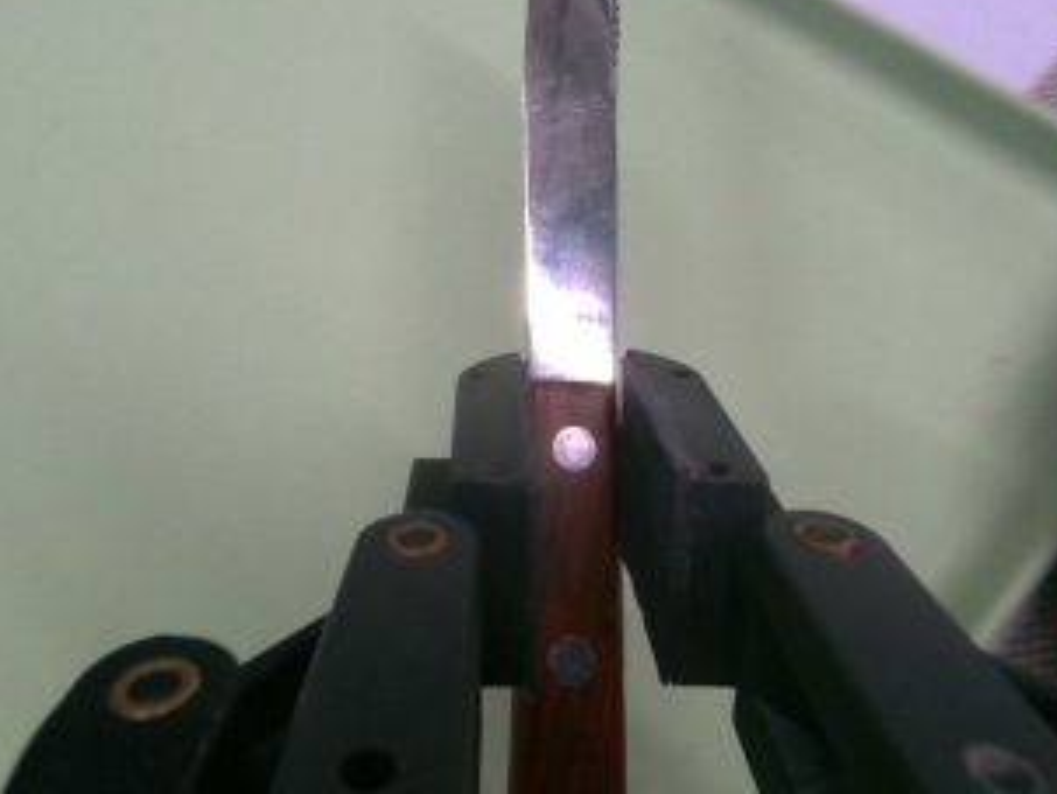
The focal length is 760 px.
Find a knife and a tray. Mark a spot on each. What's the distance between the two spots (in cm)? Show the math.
Knife: at (568, 708), depth ≈ 8.6 cm
Tray: at (141, 173), depth ≈ 19.7 cm
Difference across the image ≈ 13.5 cm
Depth difference = 19.7 - 8.6 = 11.1 cm
Distance = √(difference across the image² + depth difference²) = √(13.5² + 11.1²) = 17.5 cm
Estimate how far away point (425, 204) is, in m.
0.184
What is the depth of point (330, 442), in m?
0.168
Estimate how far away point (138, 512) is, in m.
0.167
